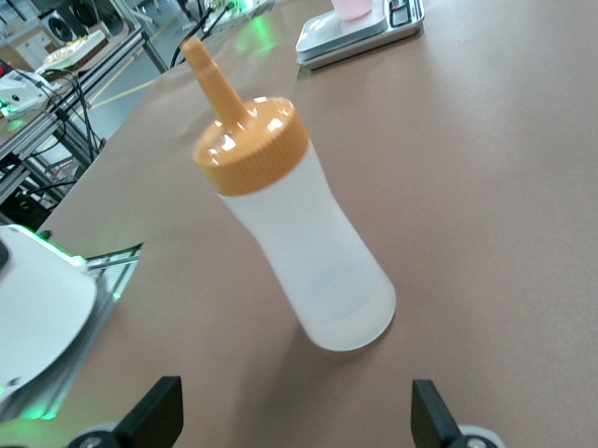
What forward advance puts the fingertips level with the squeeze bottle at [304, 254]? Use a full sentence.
For the fingertips to be even with the squeeze bottle at [304, 254], the arm must advance 0.049 meters.
